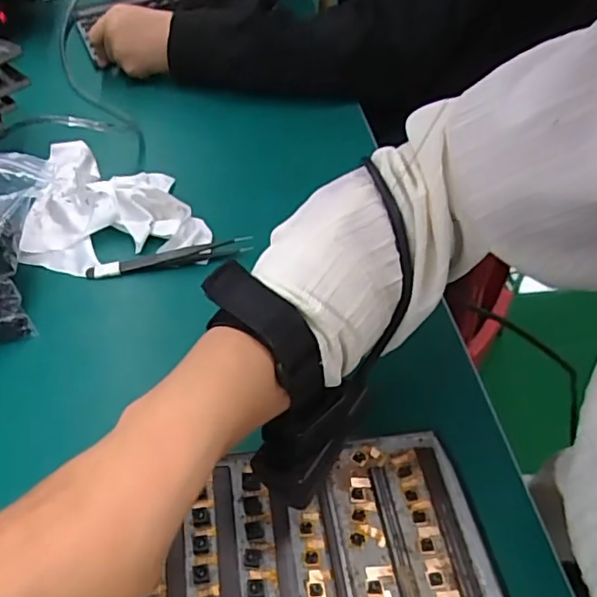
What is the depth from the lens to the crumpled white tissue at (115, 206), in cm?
49.9
